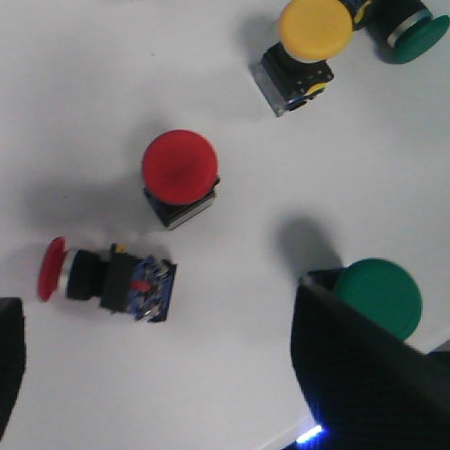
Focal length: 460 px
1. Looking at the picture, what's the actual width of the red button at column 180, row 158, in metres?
0.038 m
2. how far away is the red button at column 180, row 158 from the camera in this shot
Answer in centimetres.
23.4 cm
